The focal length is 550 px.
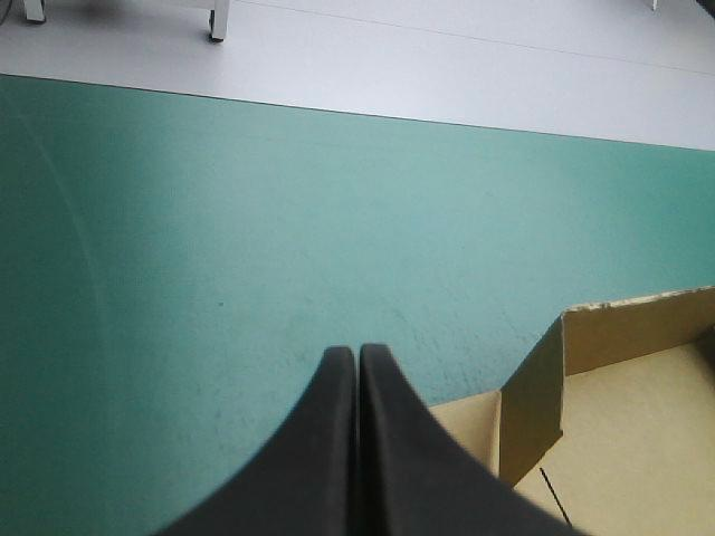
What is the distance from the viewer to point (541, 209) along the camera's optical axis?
1.985 ft

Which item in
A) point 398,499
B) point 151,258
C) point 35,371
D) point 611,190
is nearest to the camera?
point 398,499

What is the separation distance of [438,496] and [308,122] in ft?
1.824

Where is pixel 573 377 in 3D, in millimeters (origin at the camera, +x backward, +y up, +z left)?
(-472, -117, -187)

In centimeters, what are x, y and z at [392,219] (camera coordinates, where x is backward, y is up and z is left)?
(-53.4, 2.1, -3.8)

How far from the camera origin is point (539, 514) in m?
0.061

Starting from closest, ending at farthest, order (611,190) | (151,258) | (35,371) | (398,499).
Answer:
(398,499) < (35,371) < (151,258) < (611,190)

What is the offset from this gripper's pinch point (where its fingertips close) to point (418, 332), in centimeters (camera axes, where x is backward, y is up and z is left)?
(-33.8, -4.5, -5.3)

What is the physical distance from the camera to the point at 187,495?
1.106 feet

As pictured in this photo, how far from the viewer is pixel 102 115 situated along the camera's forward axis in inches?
20.49

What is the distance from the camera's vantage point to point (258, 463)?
74mm

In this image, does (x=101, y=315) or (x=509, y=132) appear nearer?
(x=101, y=315)

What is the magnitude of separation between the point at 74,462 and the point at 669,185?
705 millimetres

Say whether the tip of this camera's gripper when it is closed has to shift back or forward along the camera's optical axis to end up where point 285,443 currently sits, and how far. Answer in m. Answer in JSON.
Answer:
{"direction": "back", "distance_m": 0.041}

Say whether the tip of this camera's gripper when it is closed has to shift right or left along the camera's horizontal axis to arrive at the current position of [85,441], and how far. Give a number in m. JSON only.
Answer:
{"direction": "left", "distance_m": 0.165}

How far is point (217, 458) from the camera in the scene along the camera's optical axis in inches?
13.96

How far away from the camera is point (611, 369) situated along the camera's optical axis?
488 millimetres

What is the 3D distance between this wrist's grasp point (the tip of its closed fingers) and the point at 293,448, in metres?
0.043

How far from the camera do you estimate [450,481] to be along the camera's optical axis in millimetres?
69

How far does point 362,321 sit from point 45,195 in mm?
273

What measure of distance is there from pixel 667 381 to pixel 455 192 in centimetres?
26.1

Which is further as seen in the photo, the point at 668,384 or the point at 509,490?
the point at 668,384

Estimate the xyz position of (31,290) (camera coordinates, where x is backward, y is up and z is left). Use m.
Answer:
(-0.393, -0.035, 0.226)

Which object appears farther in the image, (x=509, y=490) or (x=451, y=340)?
(x=451, y=340)

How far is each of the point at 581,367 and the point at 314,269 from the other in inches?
9.35

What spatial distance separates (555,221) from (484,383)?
0.234 metres

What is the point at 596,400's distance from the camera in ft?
1.516
